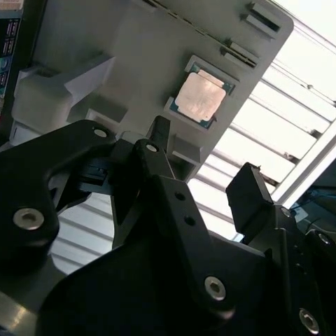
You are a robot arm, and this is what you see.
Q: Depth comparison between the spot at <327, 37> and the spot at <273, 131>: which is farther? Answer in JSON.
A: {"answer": "spot at <273, 131>"}
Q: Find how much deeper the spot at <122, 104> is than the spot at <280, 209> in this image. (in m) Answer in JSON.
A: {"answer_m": 0.19}
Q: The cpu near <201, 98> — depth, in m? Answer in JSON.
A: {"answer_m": 0.28}
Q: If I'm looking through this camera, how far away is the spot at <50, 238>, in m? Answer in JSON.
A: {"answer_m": 0.06}
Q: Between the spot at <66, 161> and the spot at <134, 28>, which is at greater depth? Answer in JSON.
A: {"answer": "spot at <134, 28>"}
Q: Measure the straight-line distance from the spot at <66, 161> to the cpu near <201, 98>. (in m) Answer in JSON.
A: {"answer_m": 0.22}
